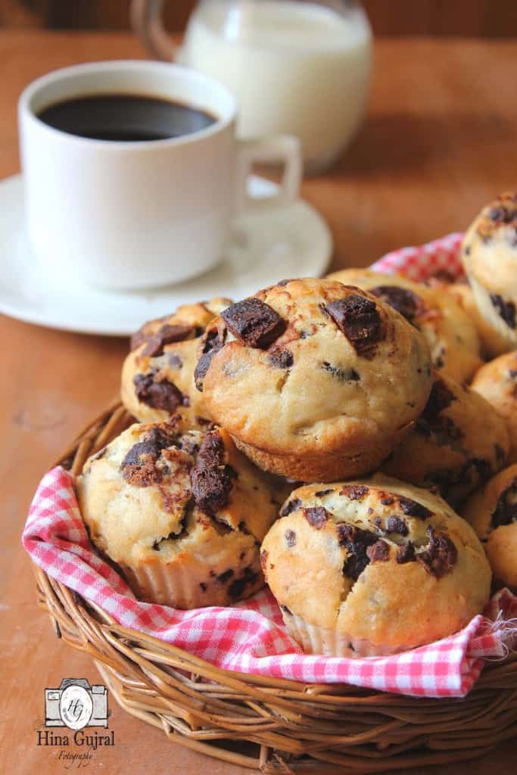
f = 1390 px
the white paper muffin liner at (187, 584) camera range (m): 0.401
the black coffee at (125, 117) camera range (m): 0.597
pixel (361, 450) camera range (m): 0.384
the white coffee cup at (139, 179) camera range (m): 0.548
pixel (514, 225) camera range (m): 0.464
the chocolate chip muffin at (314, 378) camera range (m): 0.383
